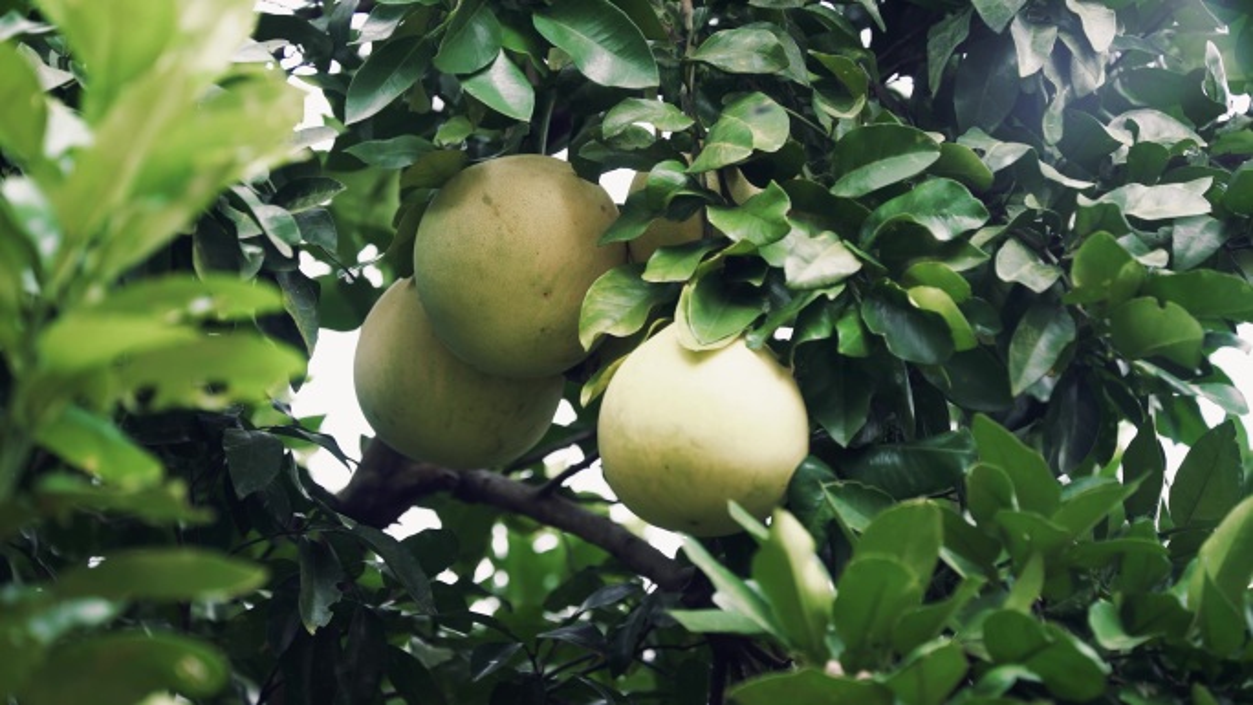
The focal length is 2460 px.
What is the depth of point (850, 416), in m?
1.410
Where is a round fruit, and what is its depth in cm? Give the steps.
Position in the image: (513, 262)
Edge pixels: (490, 372), (537, 156)
Size in the image = sqrt((537 - 490)^2 + (372 - 156)^2) = 221 px
Real size: about 13.9 cm
Distance = focal length * real size / size in the image = 2460 * 13.9 / 221 = 154.7 cm
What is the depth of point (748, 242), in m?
1.410
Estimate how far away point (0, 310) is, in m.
1.004
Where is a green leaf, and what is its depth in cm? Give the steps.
Position in the image: (162, 575)
Edge pixels: (57, 579), (264, 574)
Size in the image = sqrt((264 - 57)^2 + (579 - 574)^2) = 207 px
Real size: about 8.3 cm
Distance = focal length * real size / size in the image = 2460 * 8.3 / 207 = 98.6 cm
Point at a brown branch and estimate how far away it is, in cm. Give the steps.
Position in the image: (499, 491)
Edge pixels: (356, 473), (693, 572)
Size in the image = sqrt((693 - 356)^2 + (572 - 473)^2) = 351 px
Real size: about 26.4 cm
Distance = focal length * real size / size in the image = 2460 * 26.4 / 351 = 185.0 cm
